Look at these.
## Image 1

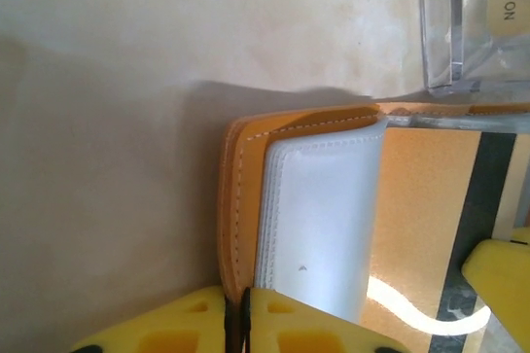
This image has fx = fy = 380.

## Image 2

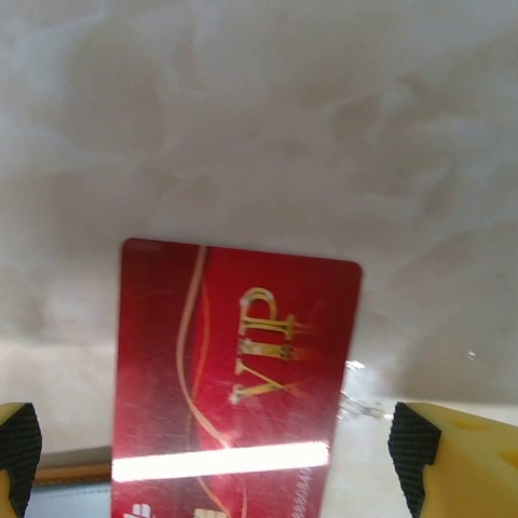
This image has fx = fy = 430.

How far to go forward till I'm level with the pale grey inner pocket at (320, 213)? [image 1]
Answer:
0.8 centimetres
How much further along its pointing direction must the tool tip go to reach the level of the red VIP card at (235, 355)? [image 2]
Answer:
1.5 centimetres
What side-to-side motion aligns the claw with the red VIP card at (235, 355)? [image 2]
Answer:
0.5 centimetres right
